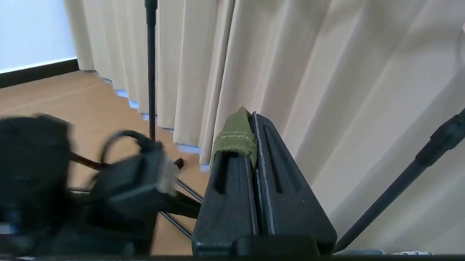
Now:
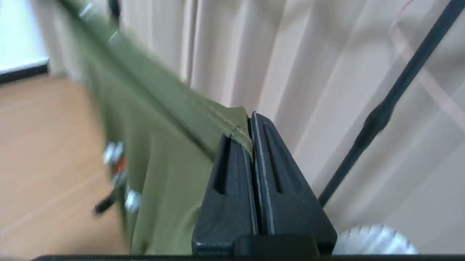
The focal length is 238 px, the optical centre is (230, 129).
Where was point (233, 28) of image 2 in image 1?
[271, 28]
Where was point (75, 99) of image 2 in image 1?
[102, 96]
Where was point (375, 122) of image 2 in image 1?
[448, 137]
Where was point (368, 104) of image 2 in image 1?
[419, 113]
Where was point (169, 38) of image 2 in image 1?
[202, 37]
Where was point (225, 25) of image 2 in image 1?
[262, 24]
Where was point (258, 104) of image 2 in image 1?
[291, 109]
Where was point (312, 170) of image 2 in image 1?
[346, 182]
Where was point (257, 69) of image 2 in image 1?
[294, 72]
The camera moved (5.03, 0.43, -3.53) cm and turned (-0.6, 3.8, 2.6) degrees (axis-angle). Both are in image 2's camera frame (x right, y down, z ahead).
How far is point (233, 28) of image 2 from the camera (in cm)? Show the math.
In image 1: (271, 28)
Lens distortion: small
With the camera's turn undone = (271, 28) rotated by (0.6, -3.8, -2.6) degrees = (250, 25)
Parallax in x = 250 - 233 = 17 px
Pixels from centre = 250 - 230 = 20 px
Depth = (focal length · move right - pixels from centre · move ahead) / parallax = (238 · 5.03 - 20 · (-3.53)) / 17 = (1197.14 - (-70.6)) / 17 = 1267.74 / 17 = 74.6 cm
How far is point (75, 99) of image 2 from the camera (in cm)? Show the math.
In image 1: (102, 96)
Lens distortion: small
With the camera's turn undone = (102, 96) rotated by (0.6, -3.8, -2.6) degrees = (79, 99)
Parallax in x = 79 - 75 = 4 px, too small to triangulate
Depth ≈ 140.5 cm
